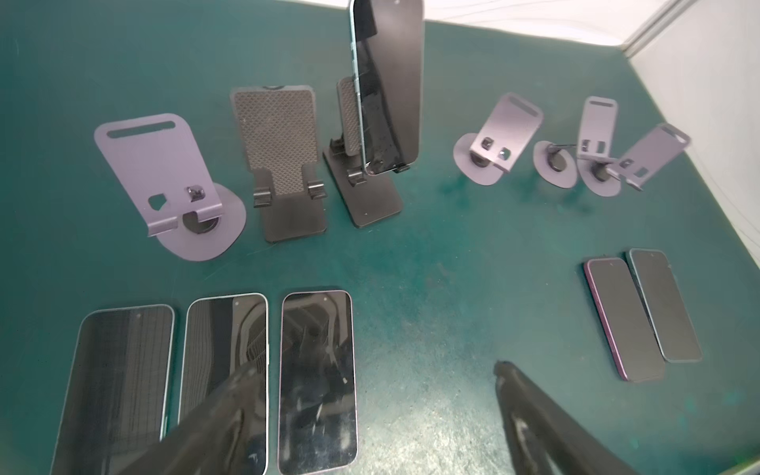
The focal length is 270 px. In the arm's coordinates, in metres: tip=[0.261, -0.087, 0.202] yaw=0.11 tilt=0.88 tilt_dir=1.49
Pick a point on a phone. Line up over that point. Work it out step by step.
Phone: pixel (318, 442)
Spot straight below the gripper: (330, 360)
Gap right in the image ≈ -0.007 m
Gap up in the image ≈ -0.066 m
Image right, in the arm's axes = (cos(yaw), sin(yaw)) = (cos(0.11), sin(0.11)) = (0.994, 0.110)
Image up, in the arm's axes = (-sin(yaw), cos(yaw)) = (-0.110, 0.994)
Move = gap right * image right + gap up * image up = -0.007 * (0.994, 0.110) + (-0.066) * (-0.110, 0.994) = (0.000, -0.066) m
New position = tip + move = (0.261, -0.087) + (0.000, -0.066) = (0.261, -0.153) m
Distance to move = sqrt(0.000^2 + (-0.066)^2) = 0.066 m
Lined up before the move (within 0.02 m)? 0.066 >= 0.02, so no
